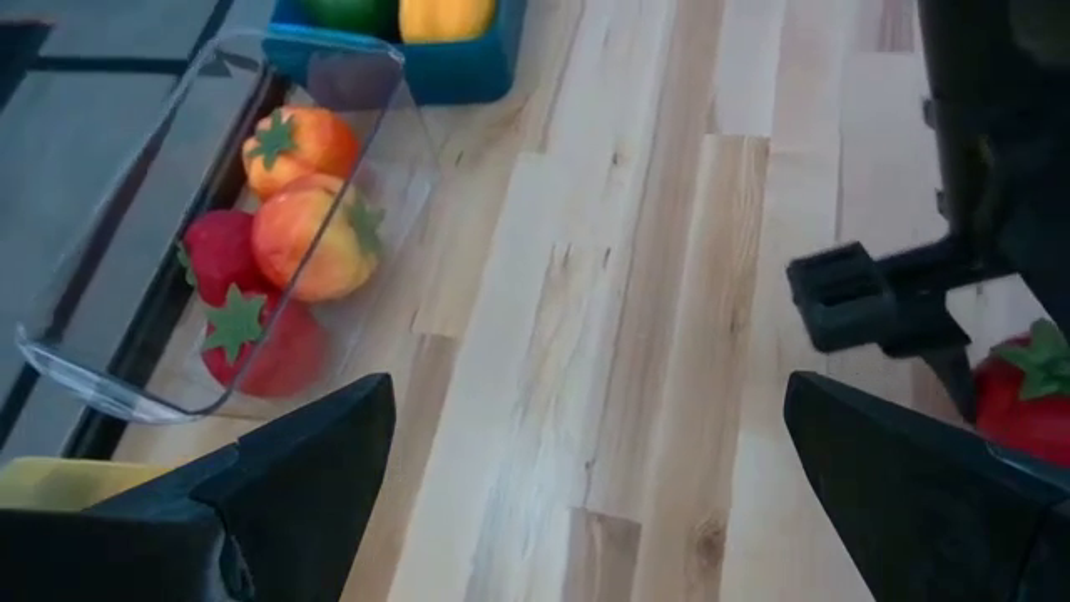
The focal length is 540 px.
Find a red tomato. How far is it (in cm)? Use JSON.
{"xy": [285, 370], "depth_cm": 32.2}
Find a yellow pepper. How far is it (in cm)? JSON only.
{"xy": [447, 27], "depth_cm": 38.8}
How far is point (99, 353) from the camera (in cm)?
38.2
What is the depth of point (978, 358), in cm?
29.1
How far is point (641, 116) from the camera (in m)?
0.394
